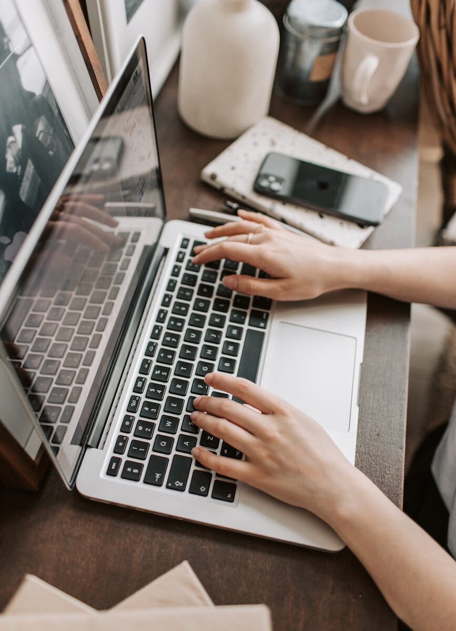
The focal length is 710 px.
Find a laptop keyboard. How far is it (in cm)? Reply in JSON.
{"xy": [181, 372], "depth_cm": 64.9}
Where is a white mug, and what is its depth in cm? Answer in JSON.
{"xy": [375, 57], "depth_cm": 82.9}
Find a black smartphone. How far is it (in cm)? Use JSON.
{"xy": [321, 189], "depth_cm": 79.0}
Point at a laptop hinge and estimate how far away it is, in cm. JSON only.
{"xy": [126, 351], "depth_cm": 65.7}
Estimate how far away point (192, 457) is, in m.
0.610
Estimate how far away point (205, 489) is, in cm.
59.7
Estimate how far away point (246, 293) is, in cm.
69.6
